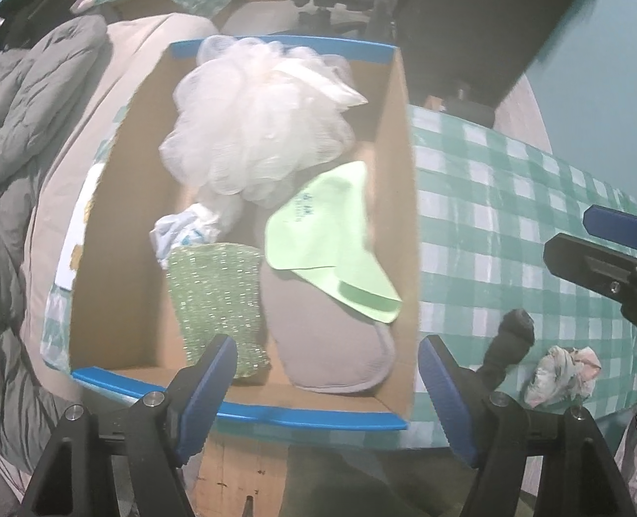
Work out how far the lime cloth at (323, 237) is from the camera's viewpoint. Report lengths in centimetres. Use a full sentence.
Measured from the camera, the lime cloth at (323, 237) is 21.9 cm away.
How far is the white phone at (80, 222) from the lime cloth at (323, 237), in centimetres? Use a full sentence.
The distance of the white phone at (80, 222) from the lime cloth at (323, 237) is about 29.7 cm.
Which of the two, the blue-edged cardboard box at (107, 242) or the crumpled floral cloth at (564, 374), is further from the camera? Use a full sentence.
Of the blue-edged cardboard box at (107, 242) and the crumpled floral cloth at (564, 374), the one sitting further away is the crumpled floral cloth.
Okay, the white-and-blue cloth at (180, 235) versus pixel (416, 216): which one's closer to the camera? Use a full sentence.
Depth-wise, of the white-and-blue cloth at (180, 235) and pixel (416, 216), the nearer is pixel (416, 216).
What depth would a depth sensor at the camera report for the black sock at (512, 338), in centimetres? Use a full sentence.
Relative to the camera, the black sock at (512, 338) sits at a depth of 24.3 cm.
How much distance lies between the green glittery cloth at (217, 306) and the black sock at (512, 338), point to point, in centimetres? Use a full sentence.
The segment joining the green glittery cloth at (217, 306) and the black sock at (512, 338) has a length of 26.9 cm.
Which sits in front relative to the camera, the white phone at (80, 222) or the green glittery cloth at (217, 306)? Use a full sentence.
Between the green glittery cloth at (217, 306) and the white phone at (80, 222), the nearer to the camera turns out to be the green glittery cloth.
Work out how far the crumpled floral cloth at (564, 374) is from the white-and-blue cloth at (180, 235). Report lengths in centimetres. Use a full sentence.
As the crow flies, the crumpled floral cloth at (564, 374) to the white-and-blue cloth at (180, 235) is 40.8 cm.
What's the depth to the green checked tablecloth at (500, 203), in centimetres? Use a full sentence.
The green checked tablecloth at (500, 203) lies at roughly 31.3 cm from the camera.
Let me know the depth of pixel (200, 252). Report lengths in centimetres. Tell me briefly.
The camera is separated from pixel (200, 252) by 21.2 cm.
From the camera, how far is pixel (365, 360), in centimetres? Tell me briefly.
Pixel (365, 360) appears at a camera distance of 20.4 cm.
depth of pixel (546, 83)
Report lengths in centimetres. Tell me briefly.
The distance between the lens and pixel (546, 83) is 67.5 cm.
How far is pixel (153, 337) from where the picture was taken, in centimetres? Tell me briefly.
The camera is separated from pixel (153, 337) by 25.5 cm.
